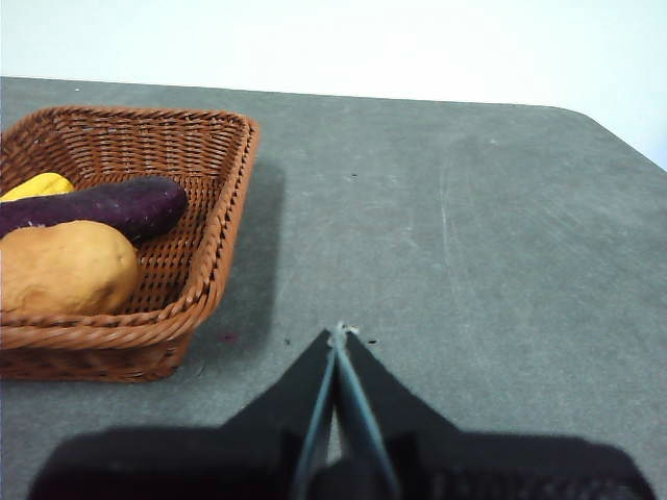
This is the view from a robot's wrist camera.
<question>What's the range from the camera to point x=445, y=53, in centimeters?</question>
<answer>About 68.2 cm.</answer>
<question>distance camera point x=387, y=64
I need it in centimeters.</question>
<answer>About 68.8 cm.</answer>
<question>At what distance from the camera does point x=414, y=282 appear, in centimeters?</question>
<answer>About 35.1 cm.</answer>
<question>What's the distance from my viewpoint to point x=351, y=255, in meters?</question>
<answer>About 0.374 m.</answer>
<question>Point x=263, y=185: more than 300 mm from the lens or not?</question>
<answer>Yes.</answer>
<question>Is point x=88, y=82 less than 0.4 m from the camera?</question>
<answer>No.</answer>
